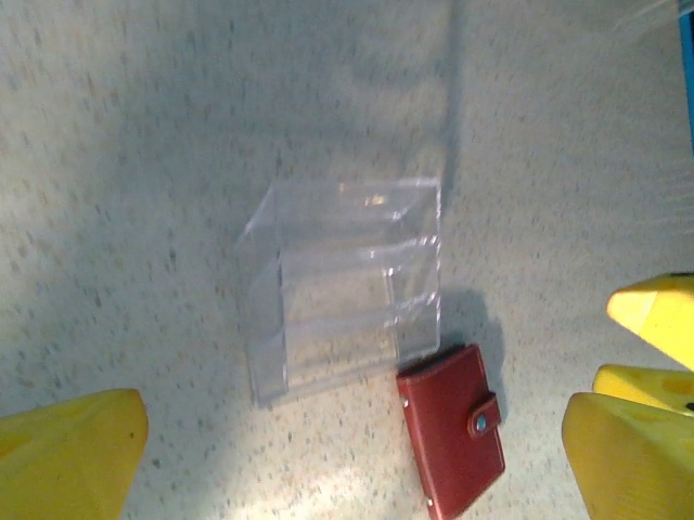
camera to the spot at pixel (633, 494) distance pls
(Unit: meters) The camera is separated from the spot at pixel (633, 494) by 0.072 m.
Work out how far the spot at pixel (596, 320) is from the camera's viewpoint. (Unit: meters) As far as I can tell, the spot at pixel (596, 320) is 0.435 m from the camera.
So how far away from us is the spot at pixel (384, 39) in this picture? (Unit: meters) The distance between the lens and the spot at pixel (384, 39) is 0.312 m.
Say the depth of the spot at pixel (9, 163). (Unit: meters) In camera coordinates, the spot at pixel (9, 163) has a depth of 0.189 m.
what depth is the spot at pixel (229, 107) at
(Unit: meters) The spot at pixel (229, 107) is at a depth of 0.245 m.
How far back from the lens is the spot at pixel (203, 303)? (Unit: meters) The estimated depth of the spot at pixel (203, 303) from the camera is 0.229 m.
